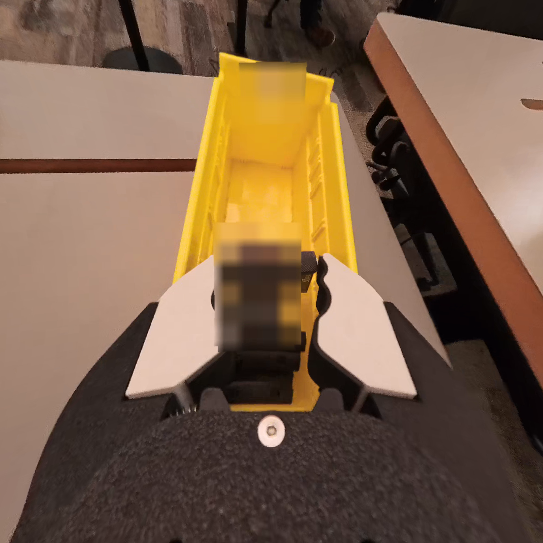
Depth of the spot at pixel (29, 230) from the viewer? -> Around 21.4 cm.
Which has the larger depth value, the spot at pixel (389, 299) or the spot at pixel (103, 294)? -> That's the spot at pixel (389, 299).
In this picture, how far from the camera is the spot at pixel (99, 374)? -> Roughly 6.5 cm from the viewpoint.
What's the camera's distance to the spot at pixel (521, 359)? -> It's roughly 20.0 cm from the lens.
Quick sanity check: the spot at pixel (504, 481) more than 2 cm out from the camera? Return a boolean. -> True
